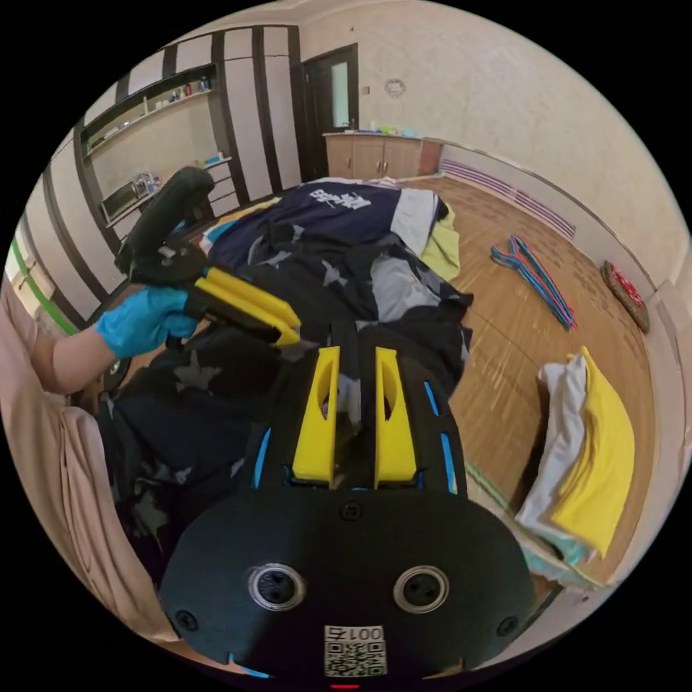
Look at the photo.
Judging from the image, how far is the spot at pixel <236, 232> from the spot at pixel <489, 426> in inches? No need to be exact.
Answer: That's roughly 30in.
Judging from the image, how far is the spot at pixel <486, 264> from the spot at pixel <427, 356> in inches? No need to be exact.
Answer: That's roughly 17in.
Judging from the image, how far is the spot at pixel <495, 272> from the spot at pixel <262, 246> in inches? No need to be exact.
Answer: That's roughly 24in.
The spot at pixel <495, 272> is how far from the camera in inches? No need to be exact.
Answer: The spot at pixel <495, 272> sits about 18in away.
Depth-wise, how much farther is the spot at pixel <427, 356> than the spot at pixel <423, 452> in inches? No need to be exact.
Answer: Approximately 8in.
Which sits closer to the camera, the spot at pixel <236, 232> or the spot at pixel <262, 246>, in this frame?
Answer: the spot at pixel <262, 246>
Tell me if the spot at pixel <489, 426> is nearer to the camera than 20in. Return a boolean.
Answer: true
